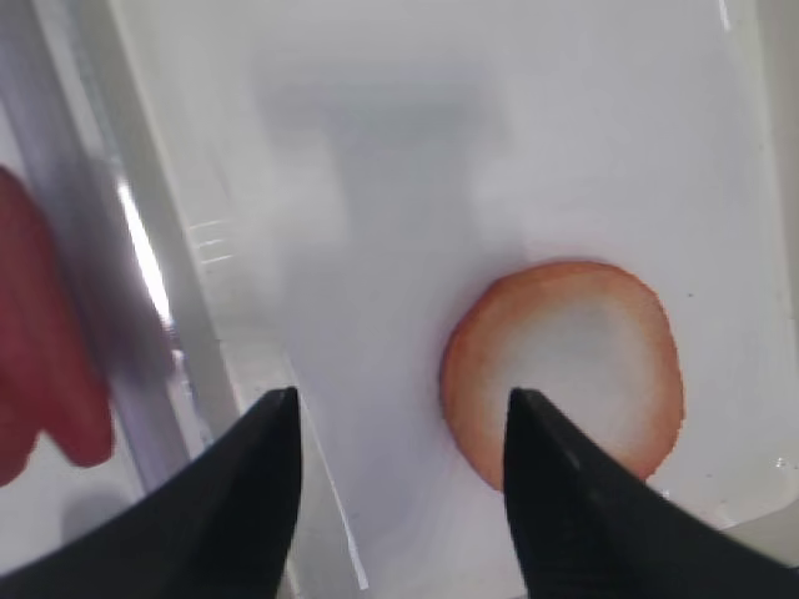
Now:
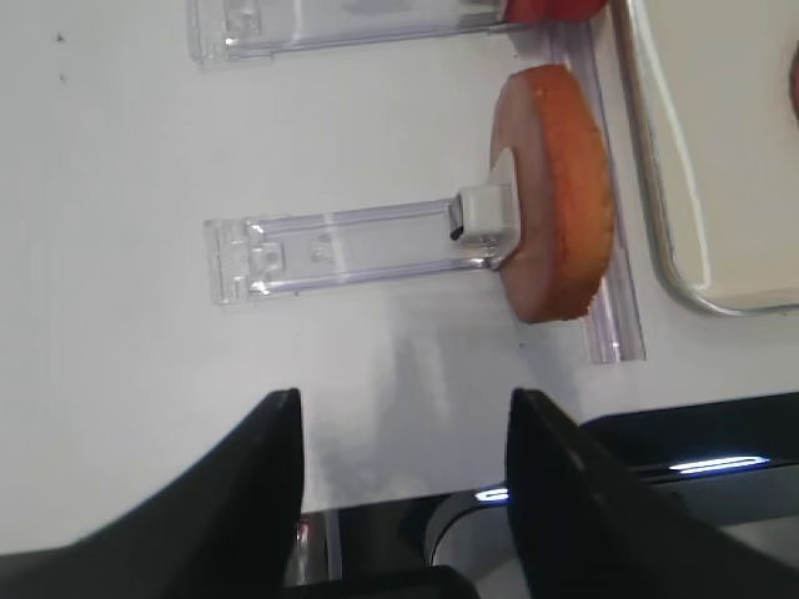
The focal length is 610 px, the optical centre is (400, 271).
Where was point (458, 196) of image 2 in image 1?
out of view
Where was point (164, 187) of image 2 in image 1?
out of view
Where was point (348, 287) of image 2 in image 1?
out of view
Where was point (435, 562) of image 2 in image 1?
out of view
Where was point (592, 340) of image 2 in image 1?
out of view
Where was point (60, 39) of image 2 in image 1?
out of view
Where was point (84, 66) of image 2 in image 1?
out of view
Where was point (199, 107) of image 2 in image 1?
out of view
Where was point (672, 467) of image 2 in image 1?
out of view
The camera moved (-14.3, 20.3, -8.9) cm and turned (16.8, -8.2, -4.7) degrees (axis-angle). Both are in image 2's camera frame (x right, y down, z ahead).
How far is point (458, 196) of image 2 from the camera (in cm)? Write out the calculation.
In image 1: out of view, so can't triangulate
Depth by eye ~ 24.6 cm
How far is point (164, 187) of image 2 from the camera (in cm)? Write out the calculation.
In image 1: out of view, so can't triangulate
Depth by eye ~ 28.0 cm
